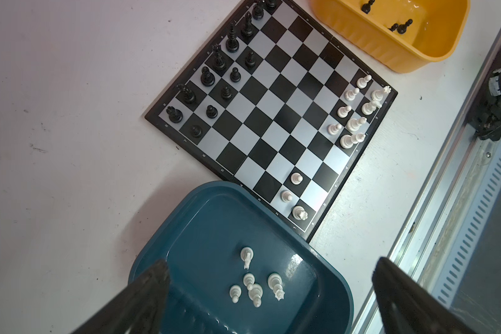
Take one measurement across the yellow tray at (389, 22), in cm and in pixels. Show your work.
Physical size ≈ 21.9 cm
Opposite edges: (323, 22), (465, 22)
Size in pixels = 465 − 323 = 142 px
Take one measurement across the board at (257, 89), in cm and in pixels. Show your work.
Physical size ≈ 28.4 cm
Opposite edges: (203, 46), (354, 166)
Size in pixels = √((354 − 203)² + (166 − 46)²) = 193 px
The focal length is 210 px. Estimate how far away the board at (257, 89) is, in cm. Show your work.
Depth = focal length × physical size ÷ size in pixels = 210 × 28.4 ÷ 193 = 30.9 cm
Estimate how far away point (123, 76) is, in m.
0.301
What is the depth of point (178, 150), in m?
0.300
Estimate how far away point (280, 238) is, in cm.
30.4
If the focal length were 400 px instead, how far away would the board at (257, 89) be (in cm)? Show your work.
Depth = focal length × physical size ÷ size in pixels = 400 × 28.4 ÷ 193 = 58.9 cm
